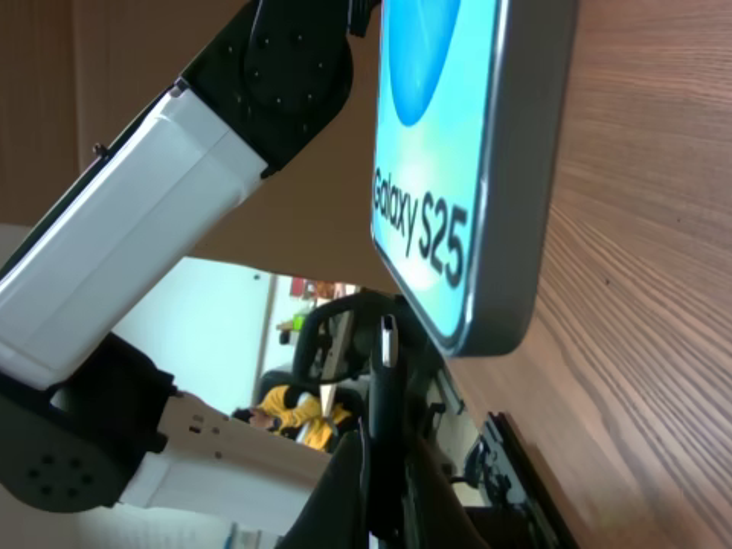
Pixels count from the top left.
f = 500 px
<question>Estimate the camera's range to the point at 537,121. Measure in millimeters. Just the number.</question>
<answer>45</answer>
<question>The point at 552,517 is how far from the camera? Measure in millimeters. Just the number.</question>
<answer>427</answer>
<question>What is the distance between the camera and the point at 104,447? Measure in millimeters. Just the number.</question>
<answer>289</answer>
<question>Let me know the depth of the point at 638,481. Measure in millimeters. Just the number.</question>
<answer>352</answer>
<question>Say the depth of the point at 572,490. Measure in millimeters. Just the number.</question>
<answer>420</answer>
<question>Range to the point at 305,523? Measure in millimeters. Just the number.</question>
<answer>61</answer>
